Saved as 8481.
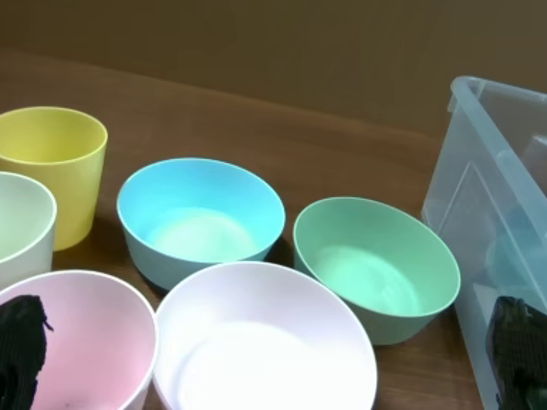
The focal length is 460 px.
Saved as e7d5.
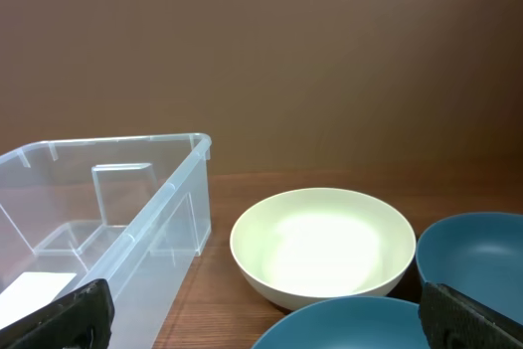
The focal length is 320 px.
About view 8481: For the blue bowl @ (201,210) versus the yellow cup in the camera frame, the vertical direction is down.
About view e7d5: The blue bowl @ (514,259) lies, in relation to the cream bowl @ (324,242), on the right side of it in the image.
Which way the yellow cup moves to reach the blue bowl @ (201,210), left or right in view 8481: right.
